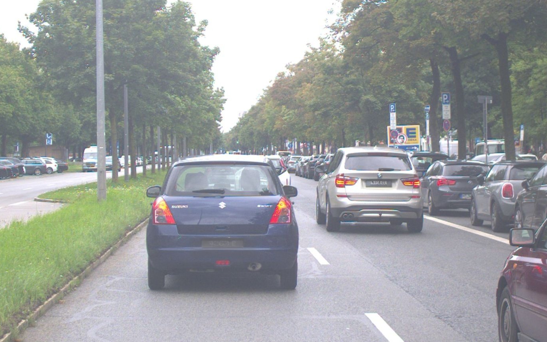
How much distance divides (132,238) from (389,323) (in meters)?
9.97

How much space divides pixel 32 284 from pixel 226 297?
2.49m

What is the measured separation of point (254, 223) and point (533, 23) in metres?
26.1

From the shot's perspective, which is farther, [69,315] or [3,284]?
[69,315]

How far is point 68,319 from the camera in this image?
12.3 m

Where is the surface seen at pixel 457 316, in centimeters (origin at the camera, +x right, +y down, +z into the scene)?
(175, 137, 1295)

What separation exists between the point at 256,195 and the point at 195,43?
38.4 metres

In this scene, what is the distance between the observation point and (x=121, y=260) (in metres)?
19.1

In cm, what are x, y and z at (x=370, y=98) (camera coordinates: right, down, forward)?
(520, -385, 7299)

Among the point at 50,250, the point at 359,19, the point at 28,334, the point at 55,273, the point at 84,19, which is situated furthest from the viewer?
the point at 359,19

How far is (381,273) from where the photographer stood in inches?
681

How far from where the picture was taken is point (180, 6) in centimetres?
5165

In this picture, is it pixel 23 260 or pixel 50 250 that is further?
pixel 50 250

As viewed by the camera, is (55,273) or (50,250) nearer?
(55,273)

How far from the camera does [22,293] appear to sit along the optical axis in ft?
38.9

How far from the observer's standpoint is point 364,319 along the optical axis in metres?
12.4

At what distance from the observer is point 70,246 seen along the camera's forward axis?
639 inches

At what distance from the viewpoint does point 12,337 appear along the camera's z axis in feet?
33.9

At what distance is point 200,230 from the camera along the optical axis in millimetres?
14055

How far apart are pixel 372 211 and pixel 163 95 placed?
37.1 meters

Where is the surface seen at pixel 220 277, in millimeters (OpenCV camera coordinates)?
(-571, 1132, 14581)

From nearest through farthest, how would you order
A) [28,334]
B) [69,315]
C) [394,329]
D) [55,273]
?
1. [28,334]
2. [394,329]
3. [69,315]
4. [55,273]

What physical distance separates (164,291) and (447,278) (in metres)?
4.00
